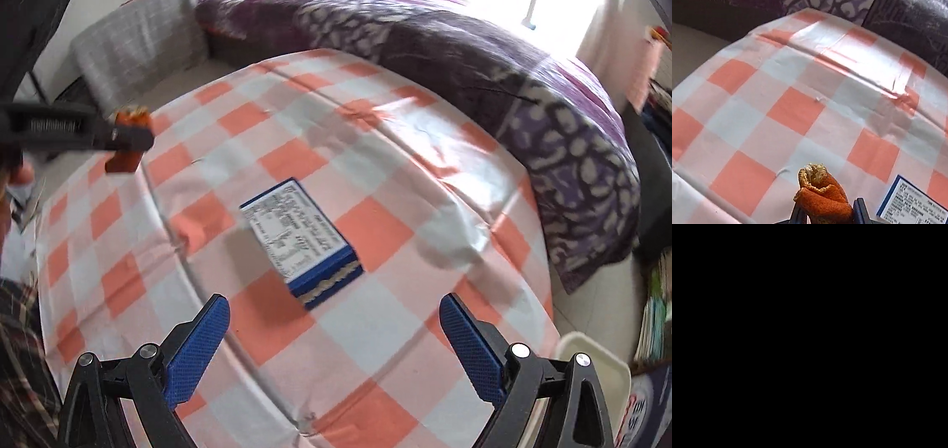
**Please tell me the depth of the surface at (843, 199) as seen from the camera. Use cm. No need to be exact.**
Somewhere near 10 centimeters.

**If I'm looking through this camera, how far away is the orange peel located at (825, 212)? Use cm. No need to be exact.**
Roughly 9 centimeters.

**camera to the checked tablecloth located at (749, 137) distance pls
Use cm. No need to be exact.**
The camera is 25 centimeters from the checked tablecloth located at (749, 137).

